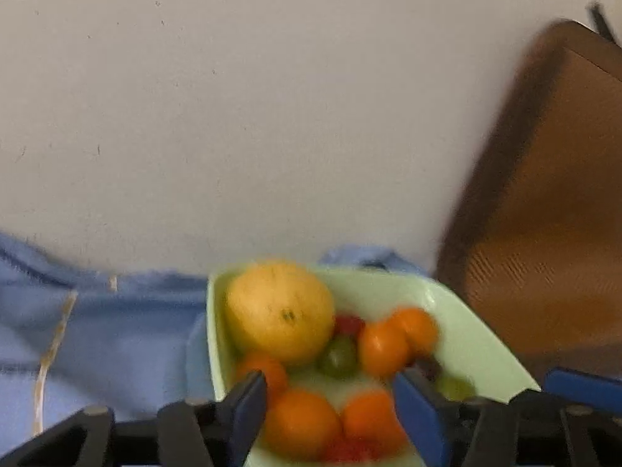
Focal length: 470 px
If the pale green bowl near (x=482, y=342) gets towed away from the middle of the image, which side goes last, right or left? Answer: left
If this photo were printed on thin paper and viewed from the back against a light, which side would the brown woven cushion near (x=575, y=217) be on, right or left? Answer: left
